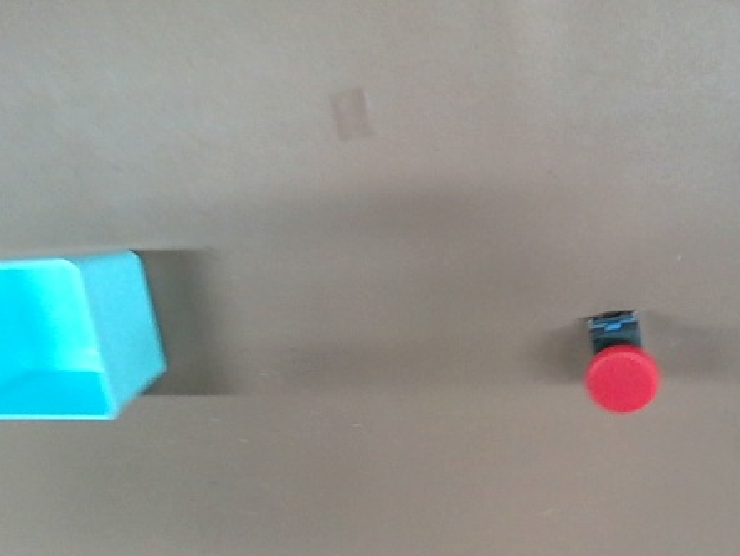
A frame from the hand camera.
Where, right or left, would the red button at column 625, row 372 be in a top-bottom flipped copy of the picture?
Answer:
right
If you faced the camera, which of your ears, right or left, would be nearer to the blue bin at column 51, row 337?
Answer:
right
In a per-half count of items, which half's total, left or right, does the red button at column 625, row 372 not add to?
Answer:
left
